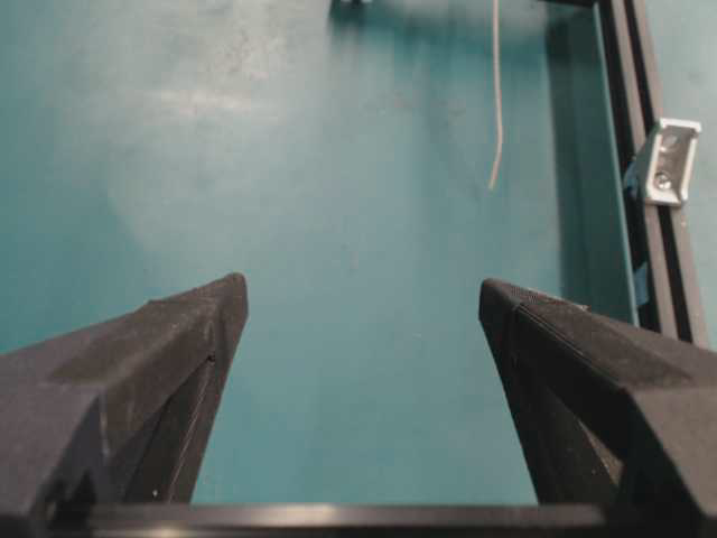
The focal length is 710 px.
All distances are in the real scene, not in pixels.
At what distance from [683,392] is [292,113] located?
32.1 centimetres

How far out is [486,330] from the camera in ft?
0.520

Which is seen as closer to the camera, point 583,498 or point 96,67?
point 583,498

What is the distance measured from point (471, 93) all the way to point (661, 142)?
0.383 ft

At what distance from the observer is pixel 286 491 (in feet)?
0.912

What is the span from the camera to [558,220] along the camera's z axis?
36.2cm

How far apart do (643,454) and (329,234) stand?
0.264 metres

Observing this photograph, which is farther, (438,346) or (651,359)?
(438,346)

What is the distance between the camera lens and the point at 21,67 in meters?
0.391

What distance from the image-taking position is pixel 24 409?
0.301 feet

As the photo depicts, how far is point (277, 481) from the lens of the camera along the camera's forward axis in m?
0.280

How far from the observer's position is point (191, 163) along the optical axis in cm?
36.3

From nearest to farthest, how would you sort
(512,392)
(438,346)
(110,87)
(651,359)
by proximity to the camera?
(651,359) → (512,392) → (438,346) → (110,87)

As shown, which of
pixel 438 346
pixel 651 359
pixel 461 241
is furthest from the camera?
pixel 461 241

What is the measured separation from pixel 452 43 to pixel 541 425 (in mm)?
342

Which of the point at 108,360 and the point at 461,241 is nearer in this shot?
the point at 108,360

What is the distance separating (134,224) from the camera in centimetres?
33.9

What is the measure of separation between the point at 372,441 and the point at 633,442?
0.210 metres

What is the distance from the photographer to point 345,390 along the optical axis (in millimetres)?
303

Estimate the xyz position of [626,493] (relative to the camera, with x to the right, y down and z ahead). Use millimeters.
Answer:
(36, 30, 92)

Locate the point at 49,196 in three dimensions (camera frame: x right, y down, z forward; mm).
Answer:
(-143, -33, 344)

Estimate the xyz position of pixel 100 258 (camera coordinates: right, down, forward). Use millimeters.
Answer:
(-113, -3, 328)
